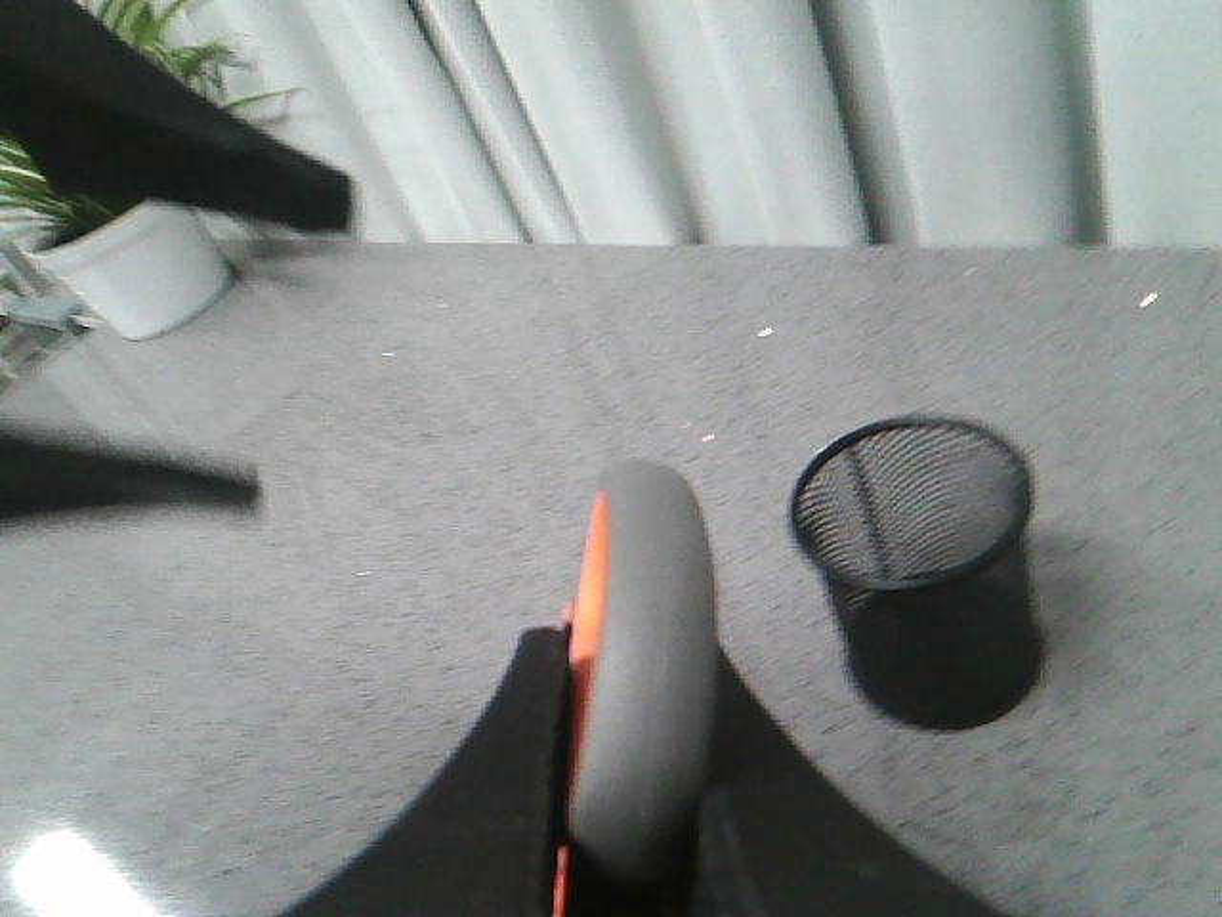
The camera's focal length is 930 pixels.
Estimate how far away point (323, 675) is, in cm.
54.1
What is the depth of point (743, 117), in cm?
63.7
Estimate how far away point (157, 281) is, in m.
1.022
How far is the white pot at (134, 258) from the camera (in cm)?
98.3
